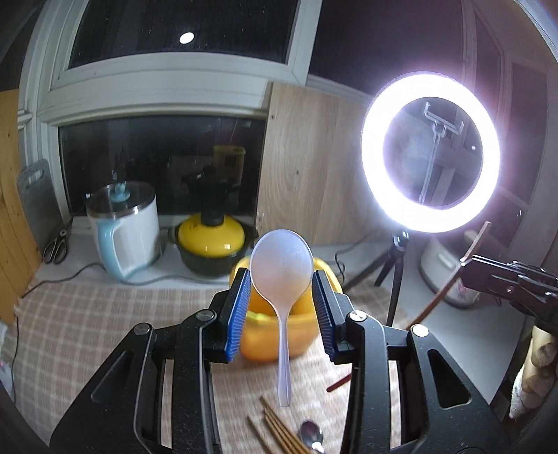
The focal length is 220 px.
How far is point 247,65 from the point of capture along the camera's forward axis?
0.376 metres

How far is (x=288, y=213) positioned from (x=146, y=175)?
39.4 centimetres

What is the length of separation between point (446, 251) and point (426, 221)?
244mm

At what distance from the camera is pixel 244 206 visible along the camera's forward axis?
0.625 meters

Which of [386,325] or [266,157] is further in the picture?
[266,157]

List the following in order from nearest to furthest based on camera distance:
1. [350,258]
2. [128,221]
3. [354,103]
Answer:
[128,221], [354,103], [350,258]

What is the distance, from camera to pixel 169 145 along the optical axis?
1.537ft

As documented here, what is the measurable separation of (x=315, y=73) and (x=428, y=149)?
1.199 ft

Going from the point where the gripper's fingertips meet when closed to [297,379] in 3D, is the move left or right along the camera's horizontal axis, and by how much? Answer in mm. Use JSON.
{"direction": "right", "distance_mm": 27}

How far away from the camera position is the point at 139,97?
1.087ft

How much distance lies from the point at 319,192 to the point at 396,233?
0.241 metres

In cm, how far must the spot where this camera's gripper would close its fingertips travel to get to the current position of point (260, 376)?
24.3

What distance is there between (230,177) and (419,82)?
498 millimetres

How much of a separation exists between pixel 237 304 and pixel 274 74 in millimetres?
484

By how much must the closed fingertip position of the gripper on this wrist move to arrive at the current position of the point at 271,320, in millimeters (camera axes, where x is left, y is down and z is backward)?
(9, 72, -84)

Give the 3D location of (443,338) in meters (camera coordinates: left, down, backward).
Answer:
(-0.387, 0.279, -0.341)

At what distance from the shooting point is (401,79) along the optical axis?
0.225 meters

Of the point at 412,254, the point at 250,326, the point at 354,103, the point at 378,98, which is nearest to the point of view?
the point at 250,326

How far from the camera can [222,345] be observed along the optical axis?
66mm

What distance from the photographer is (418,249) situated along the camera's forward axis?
2.275 feet

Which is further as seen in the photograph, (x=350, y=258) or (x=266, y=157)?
(x=350, y=258)

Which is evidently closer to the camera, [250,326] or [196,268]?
[250,326]

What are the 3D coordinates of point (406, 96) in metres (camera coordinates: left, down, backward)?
(-0.186, -0.183, -0.236)

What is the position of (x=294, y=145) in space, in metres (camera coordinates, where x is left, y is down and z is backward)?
(-0.034, -0.173, -0.470)

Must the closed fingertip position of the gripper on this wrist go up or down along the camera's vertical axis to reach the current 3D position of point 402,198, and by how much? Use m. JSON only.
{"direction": "up", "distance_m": 0.071}

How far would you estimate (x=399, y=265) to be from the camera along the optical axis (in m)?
0.352

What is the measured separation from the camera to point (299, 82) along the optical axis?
43.4 centimetres
